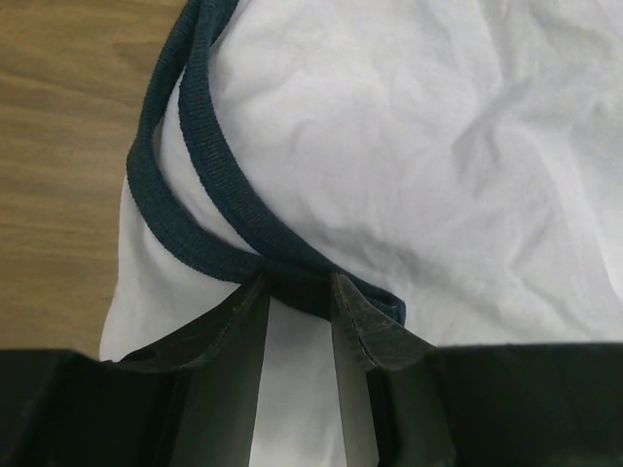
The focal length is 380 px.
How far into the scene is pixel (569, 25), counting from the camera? Depth: 14.9cm.
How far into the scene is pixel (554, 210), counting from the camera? Depth: 16.4cm.
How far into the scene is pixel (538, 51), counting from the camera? Depth: 15.2cm.
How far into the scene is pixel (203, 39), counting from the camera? Depth: 13.2cm.
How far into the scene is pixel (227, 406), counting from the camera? Depth: 7.5cm.
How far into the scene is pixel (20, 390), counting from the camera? Depth: 3.1cm.
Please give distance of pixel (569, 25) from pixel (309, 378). The distance is about 17.9cm.
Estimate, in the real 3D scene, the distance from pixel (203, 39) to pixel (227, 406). Close to 12.0cm.
